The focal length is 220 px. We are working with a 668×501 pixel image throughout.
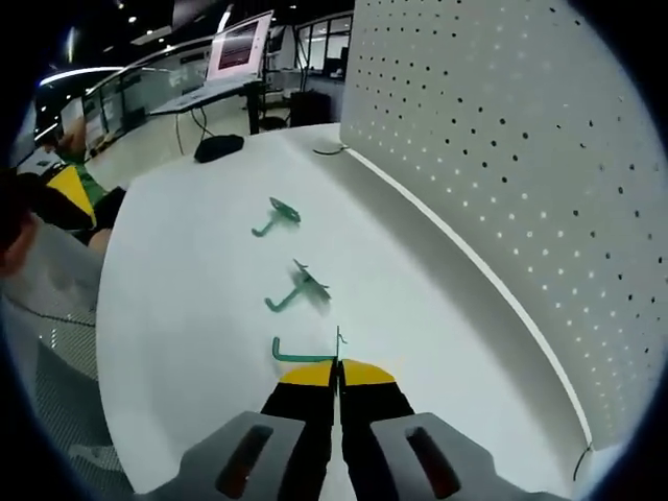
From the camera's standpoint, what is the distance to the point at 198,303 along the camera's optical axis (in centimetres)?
16.2

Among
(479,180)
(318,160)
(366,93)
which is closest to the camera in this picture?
(479,180)

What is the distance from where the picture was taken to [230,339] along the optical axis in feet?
0.482

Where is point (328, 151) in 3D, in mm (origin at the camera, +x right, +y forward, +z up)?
(-16, 357, 188)

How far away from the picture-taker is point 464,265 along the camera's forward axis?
21.7 cm

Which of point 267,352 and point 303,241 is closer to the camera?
point 267,352

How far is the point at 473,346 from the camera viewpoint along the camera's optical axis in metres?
0.158

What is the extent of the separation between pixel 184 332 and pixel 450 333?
0.225 meters

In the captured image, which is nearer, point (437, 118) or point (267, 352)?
point (267, 352)

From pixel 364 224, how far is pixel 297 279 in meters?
0.100

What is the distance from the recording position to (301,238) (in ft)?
0.720

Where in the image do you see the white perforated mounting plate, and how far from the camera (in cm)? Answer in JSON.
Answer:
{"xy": [501, 157], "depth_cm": 14.8}

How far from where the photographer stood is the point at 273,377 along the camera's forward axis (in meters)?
0.134

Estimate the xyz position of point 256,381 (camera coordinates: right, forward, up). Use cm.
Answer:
(-5.7, 13.0, -8.6)

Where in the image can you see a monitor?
(235, 47)

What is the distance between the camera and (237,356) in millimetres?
140

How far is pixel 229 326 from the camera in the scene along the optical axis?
0.504 ft

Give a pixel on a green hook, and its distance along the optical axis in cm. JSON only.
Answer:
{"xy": [297, 358], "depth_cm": 14.5}

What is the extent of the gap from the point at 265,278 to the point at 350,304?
0.076 meters

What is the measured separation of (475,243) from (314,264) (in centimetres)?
17.9

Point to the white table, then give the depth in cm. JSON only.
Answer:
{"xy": [188, 303], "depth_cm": 16.0}
